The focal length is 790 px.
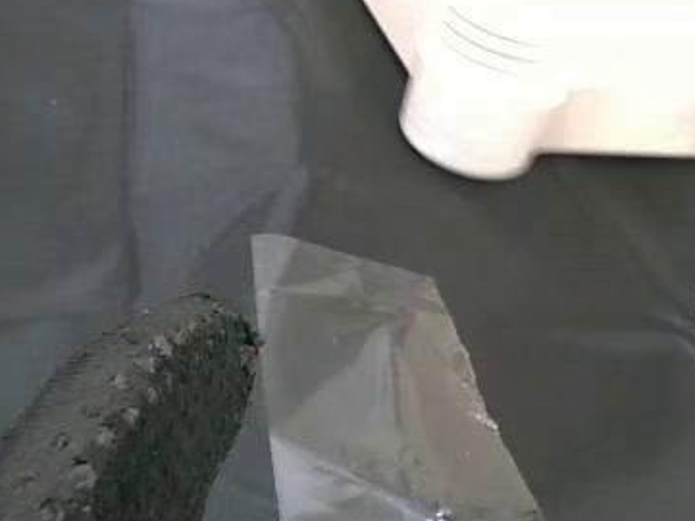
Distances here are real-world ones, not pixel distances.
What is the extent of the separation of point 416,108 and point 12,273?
13.5 centimetres

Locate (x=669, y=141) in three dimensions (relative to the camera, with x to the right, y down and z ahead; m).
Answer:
(0.128, -0.048, 0.303)

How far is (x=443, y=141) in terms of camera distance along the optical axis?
0.264 m

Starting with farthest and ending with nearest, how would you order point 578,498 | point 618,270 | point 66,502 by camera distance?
point 618,270 → point 578,498 → point 66,502

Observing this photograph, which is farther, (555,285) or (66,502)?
(555,285)

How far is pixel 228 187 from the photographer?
0.798 feet

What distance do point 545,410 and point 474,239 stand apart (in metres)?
0.065

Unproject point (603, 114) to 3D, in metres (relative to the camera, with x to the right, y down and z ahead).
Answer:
(0.094, -0.054, 0.281)

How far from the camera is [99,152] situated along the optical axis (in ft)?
0.799

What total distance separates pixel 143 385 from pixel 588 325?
0.590ft

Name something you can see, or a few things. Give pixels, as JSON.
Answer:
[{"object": "clear plastic bag", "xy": [389, 464]}]

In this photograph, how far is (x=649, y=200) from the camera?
0.936 feet

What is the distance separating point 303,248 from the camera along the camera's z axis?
230 millimetres

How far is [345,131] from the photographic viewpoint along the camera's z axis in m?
0.277

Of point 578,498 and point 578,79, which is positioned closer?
point 578,498

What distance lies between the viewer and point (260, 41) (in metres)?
0.310

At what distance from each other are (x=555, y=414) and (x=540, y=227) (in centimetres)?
7.7

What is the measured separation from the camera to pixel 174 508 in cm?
7.9
